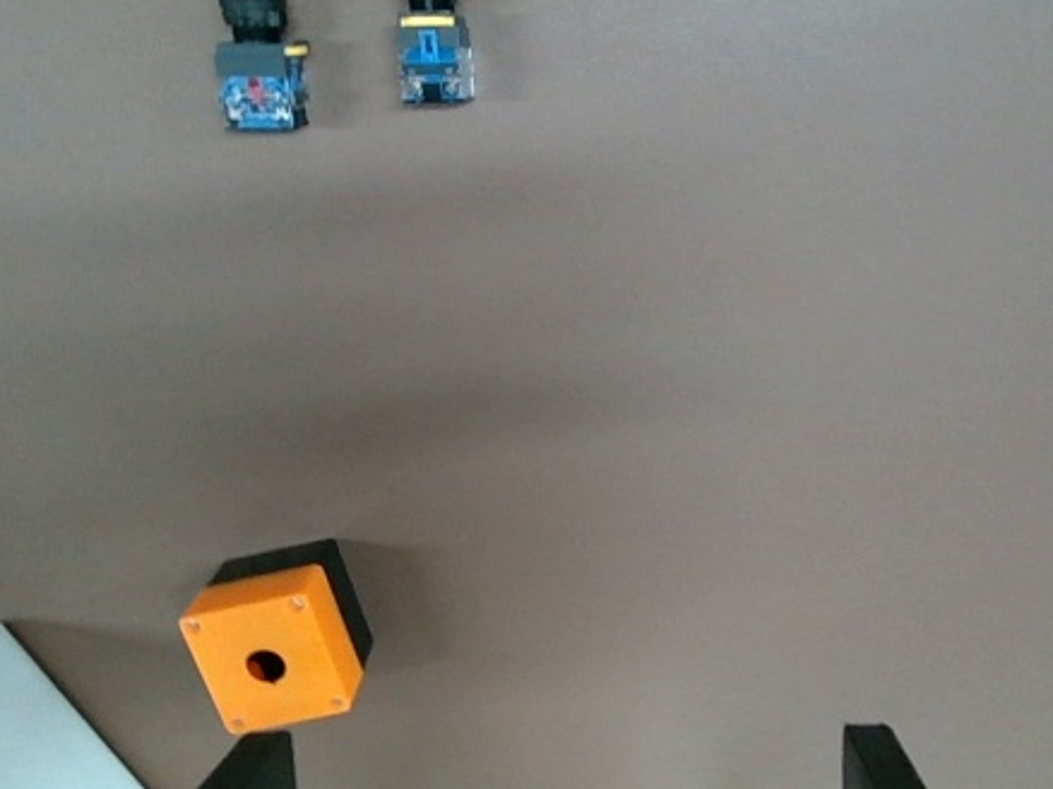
Width across the orange box at <275, 631>, please. I need it in centimeters. Return JSON. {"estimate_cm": 9.3}
